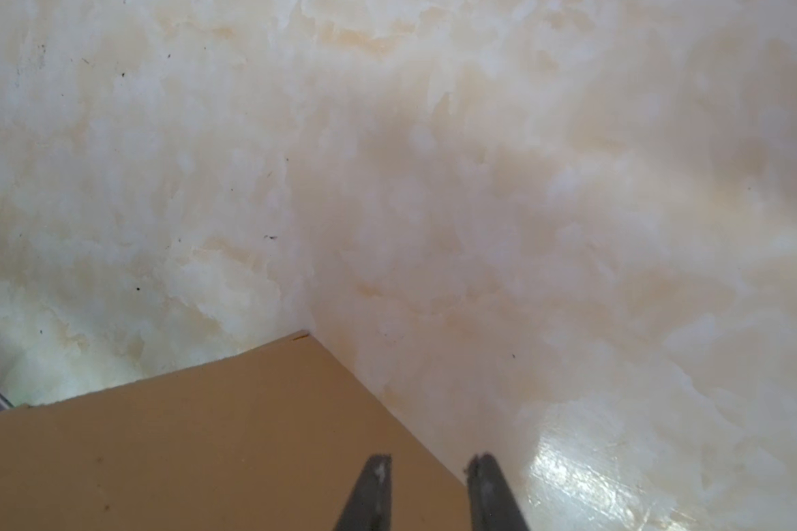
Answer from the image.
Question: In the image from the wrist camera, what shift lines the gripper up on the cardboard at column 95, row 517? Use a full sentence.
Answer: Getting the TCP in line with the cardboard at column 95, row 517 takes 94 mm to the left and 43 mm down.

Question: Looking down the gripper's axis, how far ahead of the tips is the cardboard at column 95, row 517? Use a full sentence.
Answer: Only counting the approach direction, the cardboard at column 95, row 517 is forward of the fingertip plane by 21 mm.

